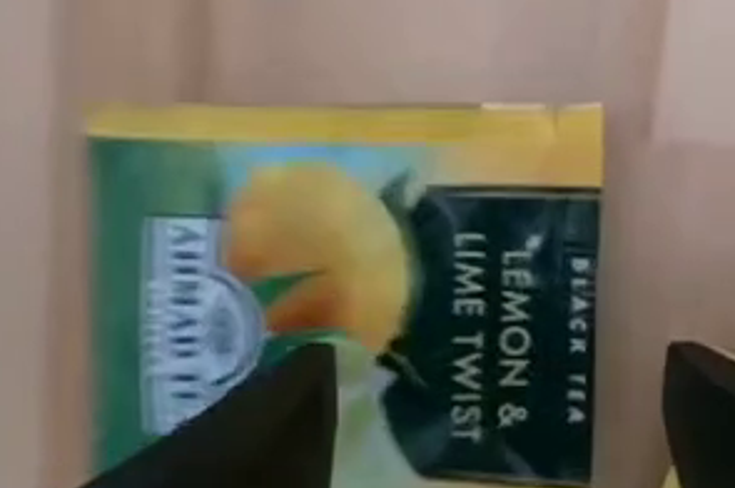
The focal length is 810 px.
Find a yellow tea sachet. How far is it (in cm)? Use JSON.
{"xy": [379, 232], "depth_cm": 11.4}
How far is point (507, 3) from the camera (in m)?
0.114
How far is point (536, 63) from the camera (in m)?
0.114
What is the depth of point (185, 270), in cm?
11.7
